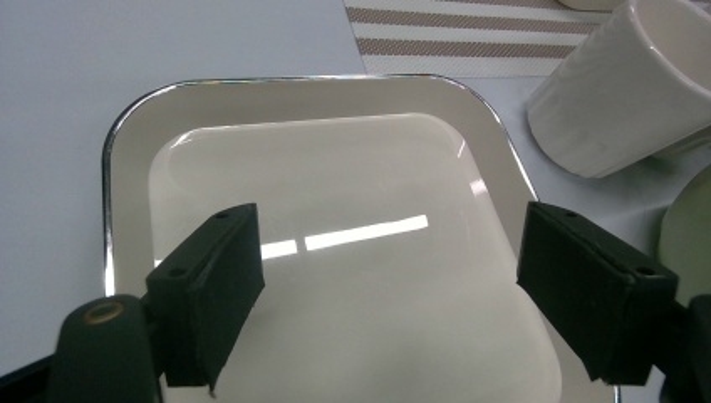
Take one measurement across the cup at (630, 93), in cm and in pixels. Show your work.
True size ≈ 5.9 cm
Endpoints: (598, 28), (658, 148)
Apparent size = √((658 − 598)² + (148 − 28)²) = 134 px
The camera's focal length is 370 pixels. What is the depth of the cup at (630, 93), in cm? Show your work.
Depth = focal length × true size / apparent size = 370 × 5.9 / 134 = 16.3 cm
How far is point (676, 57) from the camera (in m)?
0.172
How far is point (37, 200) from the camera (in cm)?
12.0
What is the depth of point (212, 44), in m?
0.165
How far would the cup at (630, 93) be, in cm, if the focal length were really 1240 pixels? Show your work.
Depth = focal length × true size / apparent size = 1240 × 5.9 / 134 = 54.6 cm
